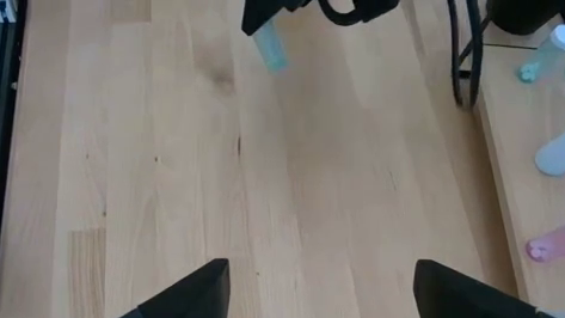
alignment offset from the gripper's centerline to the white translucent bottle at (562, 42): Right 265 mm, up 79 mm.
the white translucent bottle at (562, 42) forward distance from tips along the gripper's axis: 328 mm.
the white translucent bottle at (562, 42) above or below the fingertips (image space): Above.
